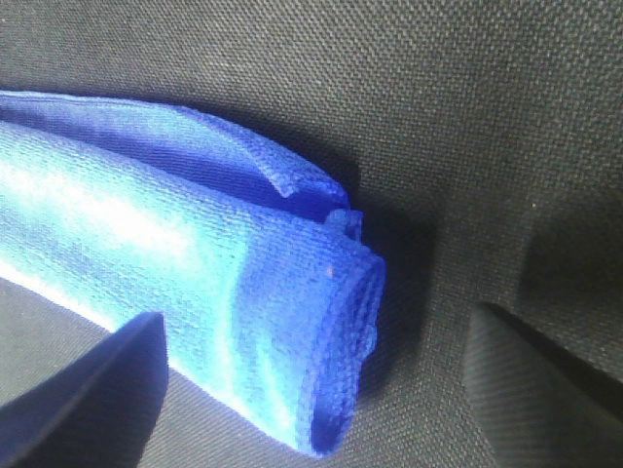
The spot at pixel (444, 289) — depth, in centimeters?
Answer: about 14.5 cm
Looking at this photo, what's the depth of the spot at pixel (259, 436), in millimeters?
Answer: about 206 mm
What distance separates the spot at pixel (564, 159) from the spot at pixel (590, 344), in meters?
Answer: about 0.050 m
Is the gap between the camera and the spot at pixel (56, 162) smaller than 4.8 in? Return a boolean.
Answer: false
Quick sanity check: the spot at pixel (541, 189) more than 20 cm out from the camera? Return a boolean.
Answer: false
